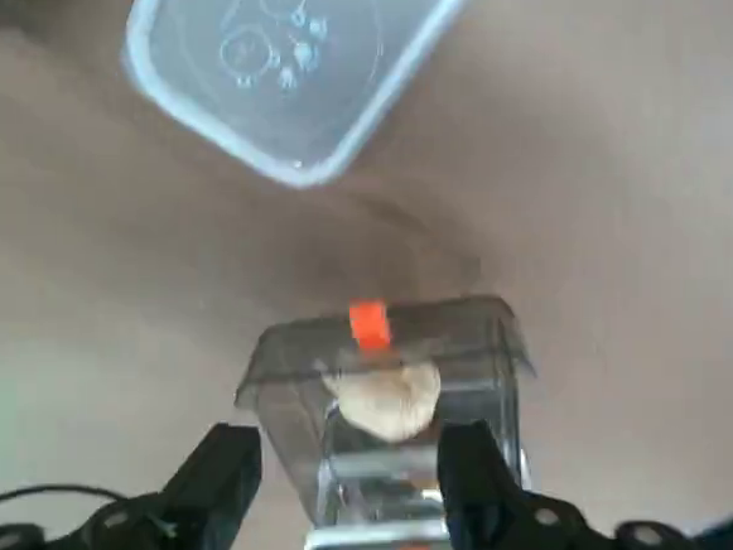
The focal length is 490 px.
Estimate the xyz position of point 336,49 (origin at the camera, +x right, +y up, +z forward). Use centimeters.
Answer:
(-1.4, 10.2, 22.2)

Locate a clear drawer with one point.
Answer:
(387, 410)

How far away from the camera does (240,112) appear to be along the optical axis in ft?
0.790

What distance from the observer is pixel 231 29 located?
0.220 metres

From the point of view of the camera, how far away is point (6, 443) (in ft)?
1.336

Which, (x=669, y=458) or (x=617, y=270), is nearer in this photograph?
(x=617, y=270)

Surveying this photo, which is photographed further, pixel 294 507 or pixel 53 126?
pixel 294 507

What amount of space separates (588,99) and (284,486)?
0.368 m

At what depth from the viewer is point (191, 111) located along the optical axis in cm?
24.0

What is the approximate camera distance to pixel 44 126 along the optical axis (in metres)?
0.253

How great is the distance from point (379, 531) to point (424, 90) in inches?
8.94

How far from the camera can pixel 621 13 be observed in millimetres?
205

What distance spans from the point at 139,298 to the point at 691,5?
32.8cm

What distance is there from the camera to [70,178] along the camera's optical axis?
26.8 centimetres

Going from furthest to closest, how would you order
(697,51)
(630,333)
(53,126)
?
(630,333) > (53,126) > (697,51)

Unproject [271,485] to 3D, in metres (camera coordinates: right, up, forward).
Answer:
(-0.081, -0.180, 0.415)

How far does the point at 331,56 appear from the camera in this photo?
0.733 ft

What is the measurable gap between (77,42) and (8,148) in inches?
2.96
